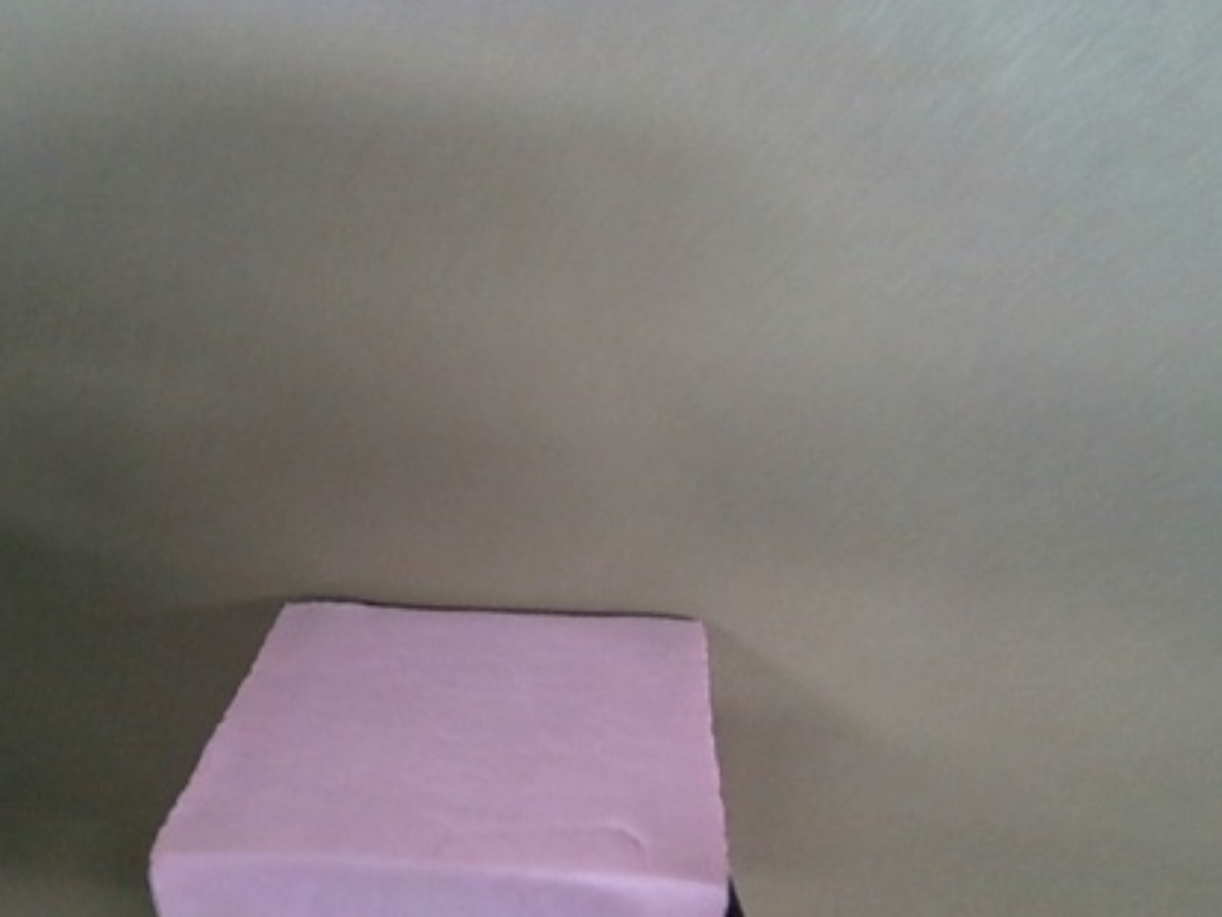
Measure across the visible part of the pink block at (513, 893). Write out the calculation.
True size ≈ 5.9 cm
Edge pixels: (157, 893), (724, 893)
Size in pixels = 724 - 157 = 567 px
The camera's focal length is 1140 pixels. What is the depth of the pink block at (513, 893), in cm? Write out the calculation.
Depth = focal length × true size / size in pixels = 1140 × 5.9 / 567 = 11.9 cm
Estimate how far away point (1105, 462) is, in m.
0.158
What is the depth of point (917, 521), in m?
0.162
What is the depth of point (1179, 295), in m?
0.149
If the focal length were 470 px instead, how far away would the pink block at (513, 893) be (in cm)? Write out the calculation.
Depth = focal length × true size / size in pixels = 470 × 5.9 / 567 = 4.9 cm
